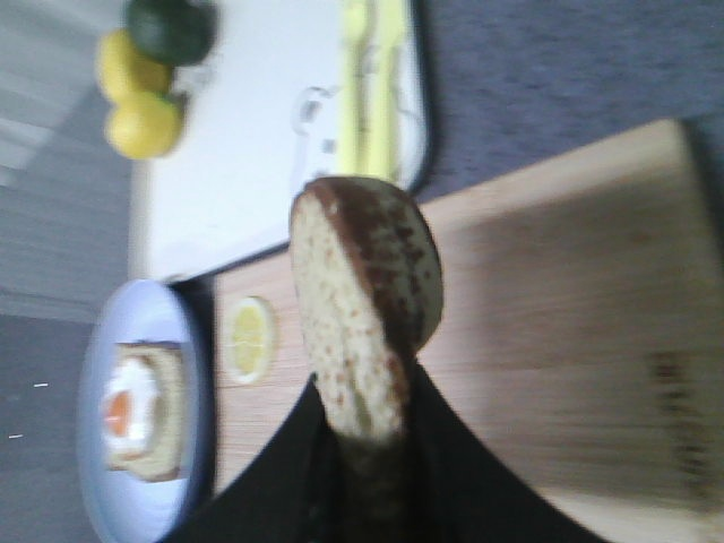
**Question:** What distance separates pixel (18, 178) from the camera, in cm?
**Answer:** 94.8 cm.

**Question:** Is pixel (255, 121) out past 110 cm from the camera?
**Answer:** No.

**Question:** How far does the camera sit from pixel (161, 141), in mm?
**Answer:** 547 mm.

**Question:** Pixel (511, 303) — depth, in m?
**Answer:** 0.241 m.

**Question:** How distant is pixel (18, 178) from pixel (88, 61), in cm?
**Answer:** 33.0 cm.

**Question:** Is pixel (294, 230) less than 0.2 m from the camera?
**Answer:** Yes.

